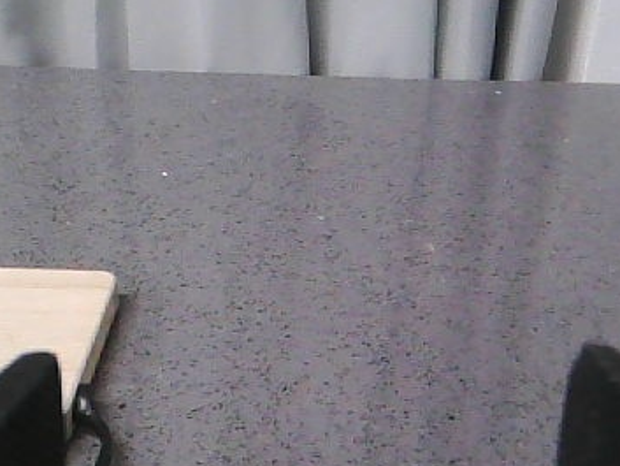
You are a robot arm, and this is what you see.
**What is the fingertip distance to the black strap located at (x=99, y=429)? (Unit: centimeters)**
~27.3 cm

